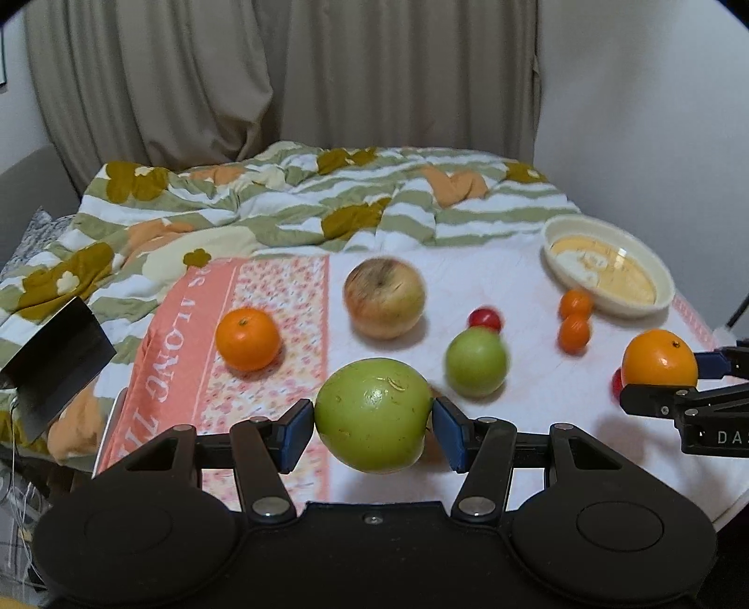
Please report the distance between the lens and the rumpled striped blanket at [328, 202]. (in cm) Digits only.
91.5
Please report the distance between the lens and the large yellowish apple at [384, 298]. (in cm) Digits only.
28.2
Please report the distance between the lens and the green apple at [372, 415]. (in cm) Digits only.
13.0
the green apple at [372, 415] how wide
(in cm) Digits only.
4.7
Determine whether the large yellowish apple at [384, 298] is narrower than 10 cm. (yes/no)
yes
